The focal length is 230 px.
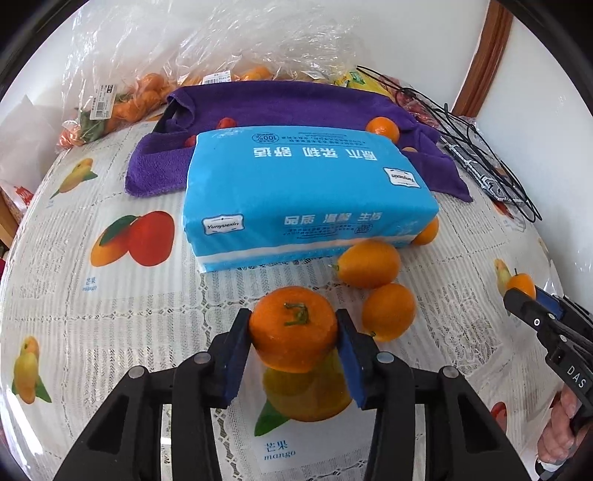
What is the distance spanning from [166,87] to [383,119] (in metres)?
0.352

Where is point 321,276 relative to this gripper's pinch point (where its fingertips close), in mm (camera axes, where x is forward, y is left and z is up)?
(23, -19, 21)

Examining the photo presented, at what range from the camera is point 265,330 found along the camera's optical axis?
0.317 ft

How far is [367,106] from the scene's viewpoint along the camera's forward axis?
310 mm

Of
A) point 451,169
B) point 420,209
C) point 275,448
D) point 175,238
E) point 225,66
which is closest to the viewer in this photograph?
point 275,448

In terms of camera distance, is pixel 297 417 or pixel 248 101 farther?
pixel 248 101

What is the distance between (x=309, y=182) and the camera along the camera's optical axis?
113 millimetres

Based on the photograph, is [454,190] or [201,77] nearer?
[454,190]

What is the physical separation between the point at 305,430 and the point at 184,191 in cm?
19.9

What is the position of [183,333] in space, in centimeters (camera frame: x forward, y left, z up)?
(12.1, 6.7, -4.7)

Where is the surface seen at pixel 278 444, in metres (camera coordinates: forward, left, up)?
(0.092, 0.008, -0.101)

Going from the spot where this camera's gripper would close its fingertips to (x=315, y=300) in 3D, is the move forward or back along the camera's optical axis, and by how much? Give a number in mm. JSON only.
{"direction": "back", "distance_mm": 26}

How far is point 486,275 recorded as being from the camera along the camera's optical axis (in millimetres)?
176

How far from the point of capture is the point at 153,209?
164mm

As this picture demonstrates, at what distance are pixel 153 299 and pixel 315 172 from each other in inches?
5.05

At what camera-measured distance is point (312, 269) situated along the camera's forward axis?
155 mm

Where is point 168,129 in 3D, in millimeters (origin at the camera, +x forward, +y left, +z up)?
(194, 138, 139)

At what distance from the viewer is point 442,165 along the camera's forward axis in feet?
0.684

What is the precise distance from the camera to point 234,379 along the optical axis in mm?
76

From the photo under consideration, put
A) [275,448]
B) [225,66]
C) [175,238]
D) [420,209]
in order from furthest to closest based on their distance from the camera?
[225,66] > [175,238] > [420,209] > [275,448]

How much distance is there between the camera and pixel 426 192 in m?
0.131

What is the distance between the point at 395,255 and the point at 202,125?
0.850 ft

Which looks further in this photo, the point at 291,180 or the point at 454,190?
the point at 454,190

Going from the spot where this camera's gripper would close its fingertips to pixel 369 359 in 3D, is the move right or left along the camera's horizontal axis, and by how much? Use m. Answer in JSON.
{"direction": "right", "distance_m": 0.028}

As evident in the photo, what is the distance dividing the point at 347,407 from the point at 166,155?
0.216m

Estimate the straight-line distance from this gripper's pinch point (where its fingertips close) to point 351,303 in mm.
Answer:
41

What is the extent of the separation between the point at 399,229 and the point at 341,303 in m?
0.063
